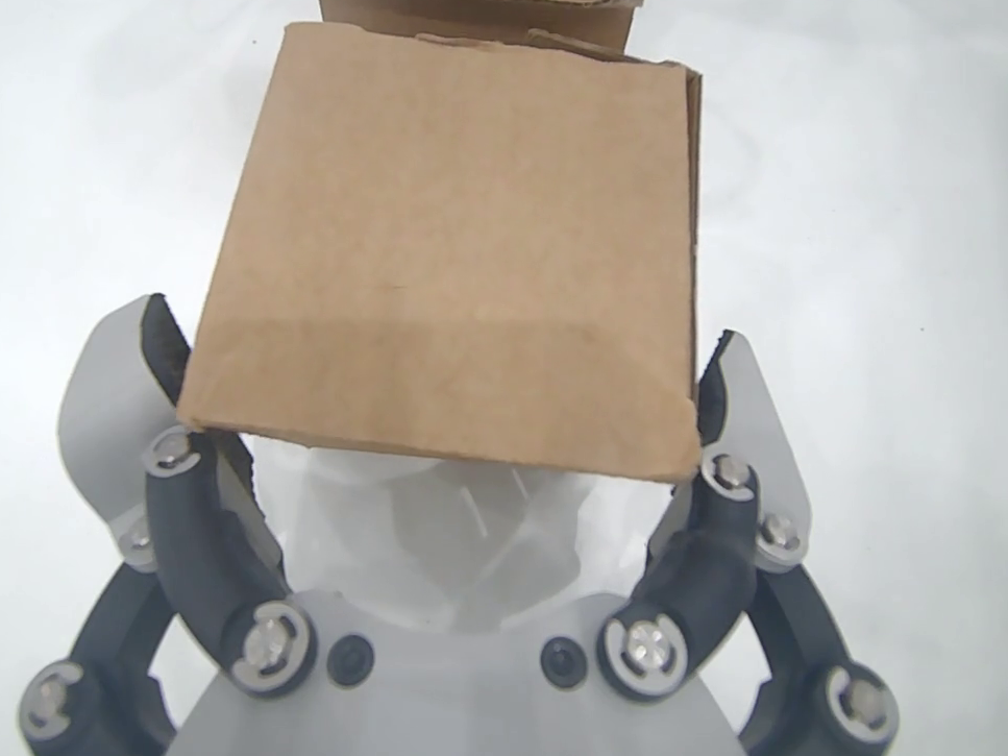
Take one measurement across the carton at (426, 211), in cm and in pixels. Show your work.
Actual span ≈ 8.1 cm
Endpoints: (237, 192), (695, 238)
Apparent span = sqrt((695 - 237)^2 + (238 - 192)^2) = 460 px
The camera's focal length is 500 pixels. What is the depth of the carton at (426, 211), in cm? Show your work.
Distance from the camera = focal length * actual span / apparent span = 500 * 8.1 / 460 = 8.8 cm
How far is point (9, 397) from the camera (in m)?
0.156
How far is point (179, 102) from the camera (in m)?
0.191
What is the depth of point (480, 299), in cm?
8.1
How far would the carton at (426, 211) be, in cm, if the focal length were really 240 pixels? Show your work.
Distance from the camera = focal length * actual span / apparent span = 240 * 8.1 / 460 = 4.2 cm
